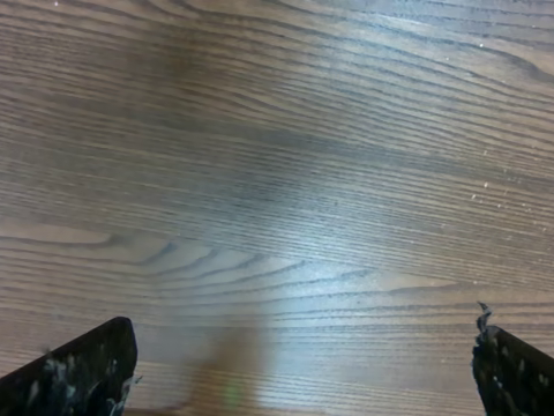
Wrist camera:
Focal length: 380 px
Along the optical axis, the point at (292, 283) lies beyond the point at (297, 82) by 2.5 inches.
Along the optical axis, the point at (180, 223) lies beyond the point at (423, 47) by 2.4 inches.
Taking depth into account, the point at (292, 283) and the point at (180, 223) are 3.6 inches apart.
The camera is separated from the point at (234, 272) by 11.0 inches.
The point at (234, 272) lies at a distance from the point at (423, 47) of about 7.6 inches.
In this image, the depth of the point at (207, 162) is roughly 9.6 inches.
